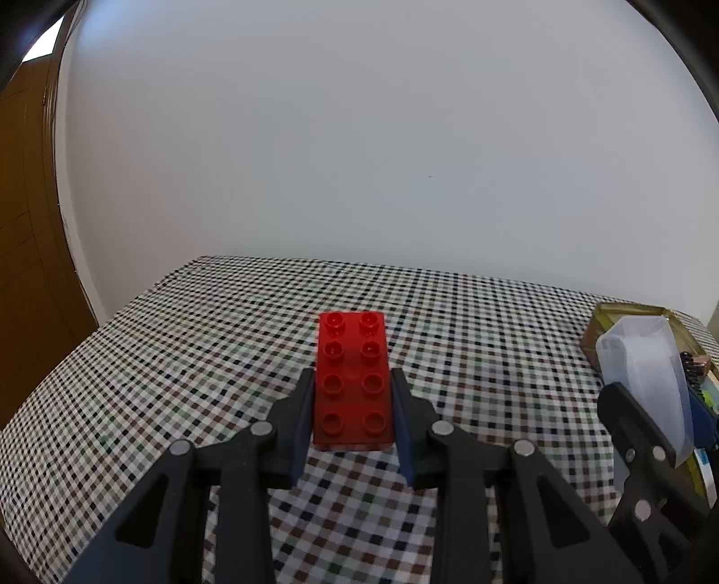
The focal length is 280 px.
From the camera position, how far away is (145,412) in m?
0.21

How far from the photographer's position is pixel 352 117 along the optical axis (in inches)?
14.63

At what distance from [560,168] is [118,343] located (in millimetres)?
756

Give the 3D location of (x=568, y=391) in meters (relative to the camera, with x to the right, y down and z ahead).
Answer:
(0.235, 0.095, 0.217)

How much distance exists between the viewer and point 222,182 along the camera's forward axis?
50.3 centimetres

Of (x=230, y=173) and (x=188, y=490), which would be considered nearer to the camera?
(x=188, y=490)

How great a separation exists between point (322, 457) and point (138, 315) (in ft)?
1.34

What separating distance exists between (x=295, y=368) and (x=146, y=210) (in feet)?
2.39

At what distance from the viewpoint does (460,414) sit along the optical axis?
218mm

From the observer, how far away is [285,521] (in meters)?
0.14

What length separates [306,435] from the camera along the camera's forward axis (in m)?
0.09

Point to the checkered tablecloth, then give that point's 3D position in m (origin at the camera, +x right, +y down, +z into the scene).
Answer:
[180,360], at (-0.209, 0.070, 0.288)

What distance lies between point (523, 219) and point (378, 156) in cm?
26.3

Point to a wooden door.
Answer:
(27,225)

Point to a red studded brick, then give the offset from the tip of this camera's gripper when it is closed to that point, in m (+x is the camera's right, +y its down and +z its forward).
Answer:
(352, 382), offset (0.001, -0.002, -0.019)

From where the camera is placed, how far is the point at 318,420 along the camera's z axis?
102 millimetres

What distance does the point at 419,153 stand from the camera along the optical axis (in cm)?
38.5

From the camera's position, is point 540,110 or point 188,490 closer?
point 188,490

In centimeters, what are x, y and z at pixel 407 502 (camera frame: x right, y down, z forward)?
(3.9, 13.8, 15.2)

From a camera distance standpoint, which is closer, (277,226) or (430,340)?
(430,340)
